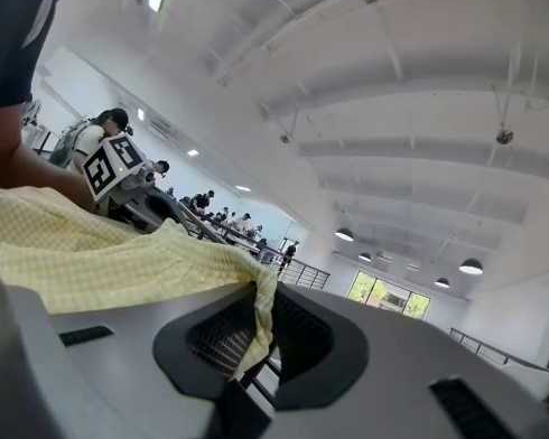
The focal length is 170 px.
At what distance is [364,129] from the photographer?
272.6 cm

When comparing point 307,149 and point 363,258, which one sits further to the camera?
point 363,258

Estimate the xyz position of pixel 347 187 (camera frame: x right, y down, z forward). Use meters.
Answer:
(2.202, -0.926, 4.779)

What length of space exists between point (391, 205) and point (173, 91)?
585.1 centimetres

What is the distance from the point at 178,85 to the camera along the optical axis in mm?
2354

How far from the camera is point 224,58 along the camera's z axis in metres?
2.086

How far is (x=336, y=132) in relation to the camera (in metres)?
3.192

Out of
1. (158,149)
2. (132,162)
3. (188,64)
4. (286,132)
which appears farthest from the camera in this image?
(158,149)

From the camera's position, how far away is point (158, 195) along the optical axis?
26.3cm

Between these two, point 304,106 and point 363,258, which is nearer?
point 304,106

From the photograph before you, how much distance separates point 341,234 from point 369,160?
2.015 m

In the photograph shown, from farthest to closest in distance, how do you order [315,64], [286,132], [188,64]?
[286,132]
[188,64]
[315,64]

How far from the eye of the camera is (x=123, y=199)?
0.195 metres

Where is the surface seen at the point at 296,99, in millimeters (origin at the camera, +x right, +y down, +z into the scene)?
(432, -2277, 2734)

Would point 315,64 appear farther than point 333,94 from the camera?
No

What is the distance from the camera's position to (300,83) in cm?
232.4

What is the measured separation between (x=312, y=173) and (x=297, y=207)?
3.965 ft

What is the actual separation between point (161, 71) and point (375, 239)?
8148 millimetres

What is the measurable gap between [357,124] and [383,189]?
7.029 ft

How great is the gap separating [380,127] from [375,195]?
2.131m

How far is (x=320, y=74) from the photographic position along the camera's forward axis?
2.008 m

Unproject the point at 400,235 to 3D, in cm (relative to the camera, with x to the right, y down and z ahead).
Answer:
(424.7, 63.1, 501.6)

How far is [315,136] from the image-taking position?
360.6 centimetres
